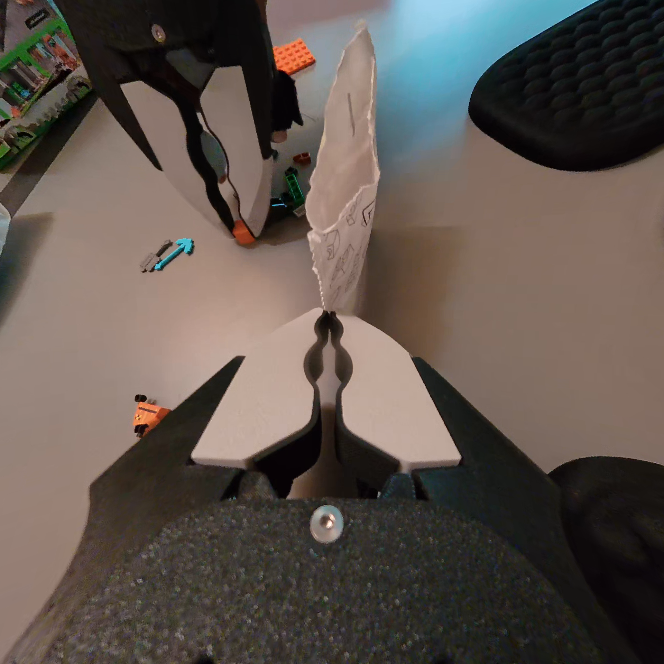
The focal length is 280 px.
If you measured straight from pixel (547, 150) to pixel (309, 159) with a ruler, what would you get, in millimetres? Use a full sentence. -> Measured in 3D, the distance from pixel (547, 150) to pixel (309, 159) is 169 mm.
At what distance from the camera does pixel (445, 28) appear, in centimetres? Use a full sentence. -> In this image, the depth of pixel (445, 28) is roughly 27.4 cm.
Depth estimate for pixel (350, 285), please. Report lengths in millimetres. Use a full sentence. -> In camera coordinates, pixel (350, 285) has a depth of 128 mm.
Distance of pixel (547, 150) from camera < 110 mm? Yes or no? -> no
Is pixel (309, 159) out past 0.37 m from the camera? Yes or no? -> no
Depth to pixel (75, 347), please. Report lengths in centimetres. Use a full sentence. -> The camera sees pixel (75, 347) at a depth of 20.1 cm.
